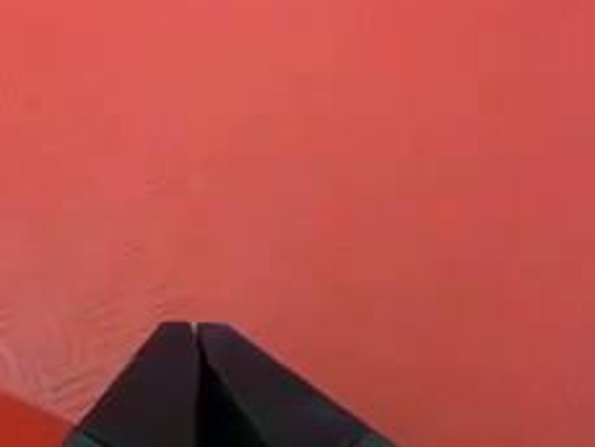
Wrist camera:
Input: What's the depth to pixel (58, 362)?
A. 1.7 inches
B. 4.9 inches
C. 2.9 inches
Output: B
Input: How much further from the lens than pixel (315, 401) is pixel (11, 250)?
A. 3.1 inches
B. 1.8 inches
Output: B
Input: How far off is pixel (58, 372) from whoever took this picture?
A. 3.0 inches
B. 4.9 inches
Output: B
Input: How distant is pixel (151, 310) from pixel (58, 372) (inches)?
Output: 0.7 inches
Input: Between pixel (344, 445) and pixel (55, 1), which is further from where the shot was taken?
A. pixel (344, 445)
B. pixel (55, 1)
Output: B
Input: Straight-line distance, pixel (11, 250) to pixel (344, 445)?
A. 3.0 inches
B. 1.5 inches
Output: A
